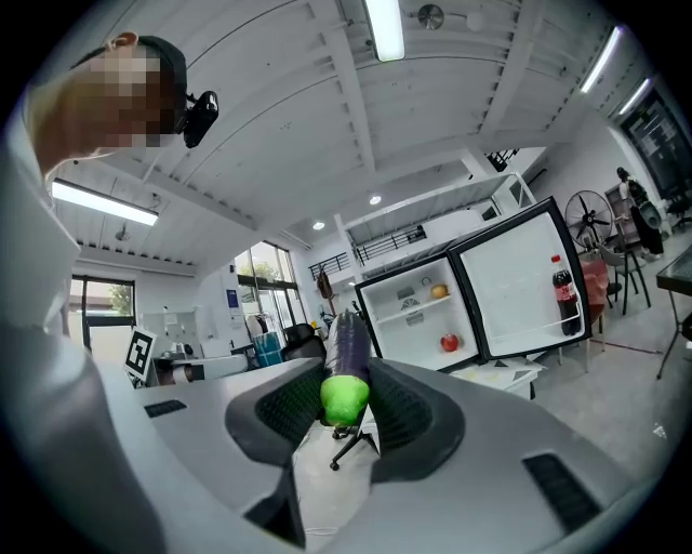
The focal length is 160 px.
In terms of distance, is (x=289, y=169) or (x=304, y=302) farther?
(x=304, y=302)

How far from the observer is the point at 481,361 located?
479 millimetres

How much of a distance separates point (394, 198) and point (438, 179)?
5.061 ft

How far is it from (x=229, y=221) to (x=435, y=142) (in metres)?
2.956

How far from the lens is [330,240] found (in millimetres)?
7101

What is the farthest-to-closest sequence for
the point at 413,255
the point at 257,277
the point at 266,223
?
the point at 257,277
the point at 266,223
the point at 413,255

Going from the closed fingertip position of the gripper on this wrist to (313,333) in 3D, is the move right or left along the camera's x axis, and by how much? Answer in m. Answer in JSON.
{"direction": "left", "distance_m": 0.292}

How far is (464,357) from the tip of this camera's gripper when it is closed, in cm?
70.7

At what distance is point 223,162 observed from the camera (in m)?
1.186

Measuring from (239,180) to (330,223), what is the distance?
4859mm

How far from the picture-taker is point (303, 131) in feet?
4.075

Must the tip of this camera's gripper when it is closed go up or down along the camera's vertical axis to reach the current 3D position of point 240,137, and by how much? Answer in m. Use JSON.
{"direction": "up", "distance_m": 1.293}

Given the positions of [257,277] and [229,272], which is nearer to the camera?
[229,272]

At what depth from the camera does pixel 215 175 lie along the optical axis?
4.183ft

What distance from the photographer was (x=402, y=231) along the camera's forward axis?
6.040ft

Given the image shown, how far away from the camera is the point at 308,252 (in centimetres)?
731.6

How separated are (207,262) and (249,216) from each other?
1.428 meters

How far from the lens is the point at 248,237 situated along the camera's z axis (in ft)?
7.649

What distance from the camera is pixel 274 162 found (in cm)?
147.8

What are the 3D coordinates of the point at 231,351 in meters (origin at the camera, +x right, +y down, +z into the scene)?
(-2.290, 1.502, 2.734)

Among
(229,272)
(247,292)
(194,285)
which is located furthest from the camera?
(247,292)

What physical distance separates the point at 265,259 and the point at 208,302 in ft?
8.994

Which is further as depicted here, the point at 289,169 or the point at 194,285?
the point at 194,285

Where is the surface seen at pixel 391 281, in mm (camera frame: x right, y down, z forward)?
(193, 22, 664)

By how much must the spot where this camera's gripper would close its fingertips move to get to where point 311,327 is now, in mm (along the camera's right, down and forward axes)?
(-303, 415, 1345)

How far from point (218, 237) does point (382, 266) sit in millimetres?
2549

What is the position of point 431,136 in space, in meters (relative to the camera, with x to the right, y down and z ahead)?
(1.154, -1.869, 1.631)
